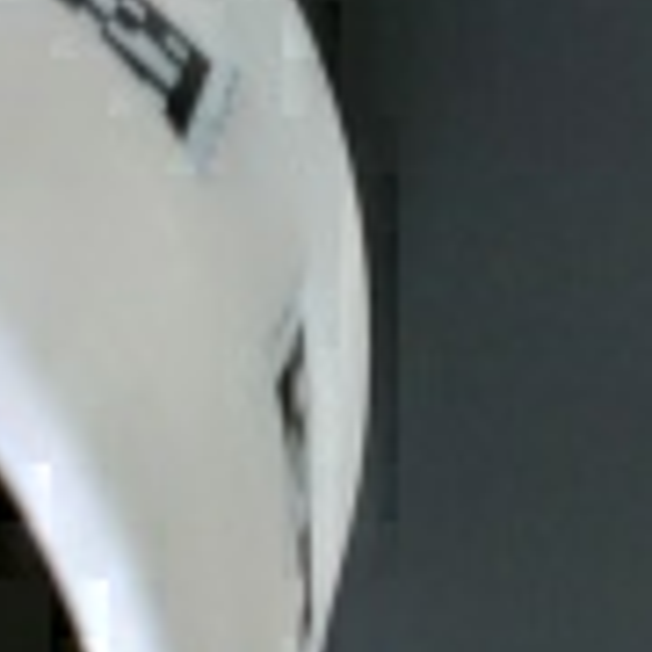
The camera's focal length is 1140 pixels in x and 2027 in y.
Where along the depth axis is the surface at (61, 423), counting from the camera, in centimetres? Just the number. 7.3
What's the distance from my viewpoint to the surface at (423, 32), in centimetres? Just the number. 16.5
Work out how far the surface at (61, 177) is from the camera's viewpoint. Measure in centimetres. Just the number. 8.8
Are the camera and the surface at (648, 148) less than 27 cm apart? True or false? true
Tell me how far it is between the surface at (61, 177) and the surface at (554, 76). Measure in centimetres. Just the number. 9.5
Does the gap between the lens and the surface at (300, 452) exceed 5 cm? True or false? true
